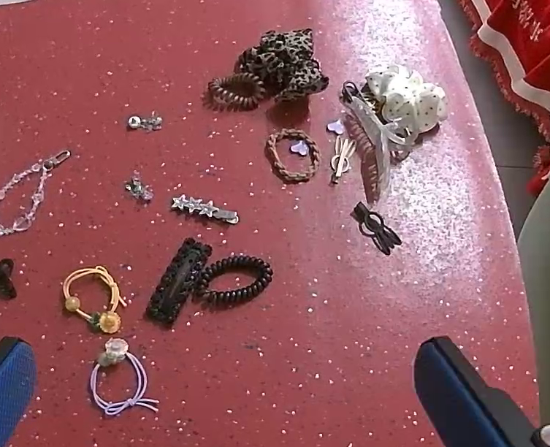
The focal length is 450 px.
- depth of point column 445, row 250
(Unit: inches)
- 16.3 inches.
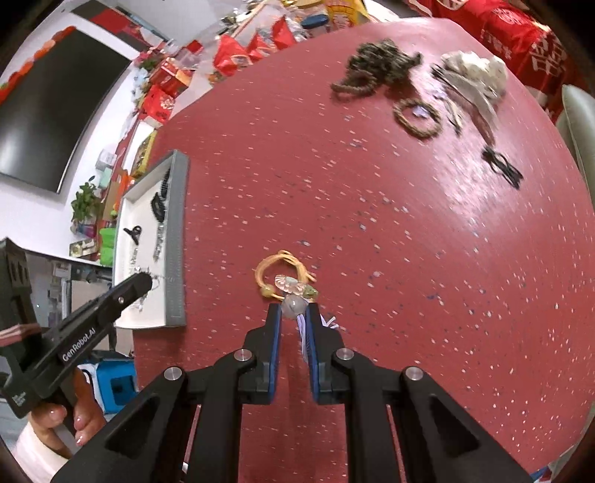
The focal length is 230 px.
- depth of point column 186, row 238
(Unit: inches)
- 12.3 inches.
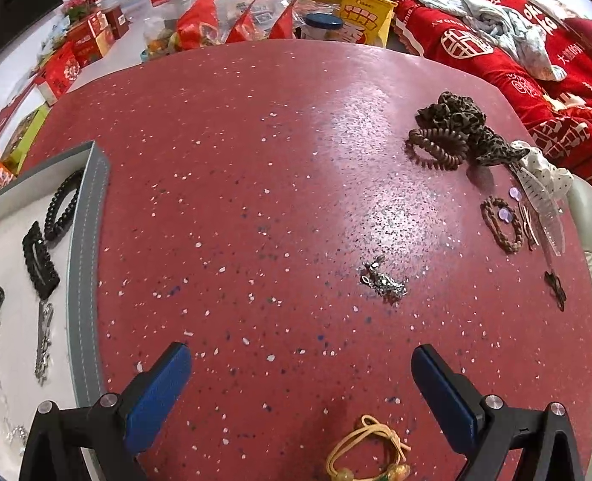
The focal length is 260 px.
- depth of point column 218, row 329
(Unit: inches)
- 5.7 inches.
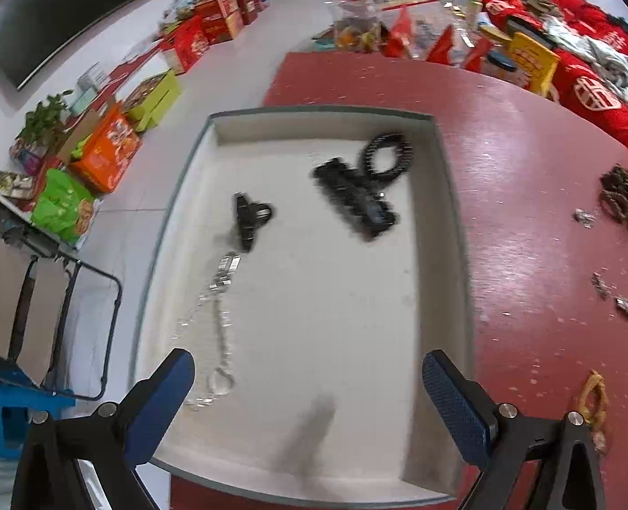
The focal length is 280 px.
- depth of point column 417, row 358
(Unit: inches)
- 6.4 inches.
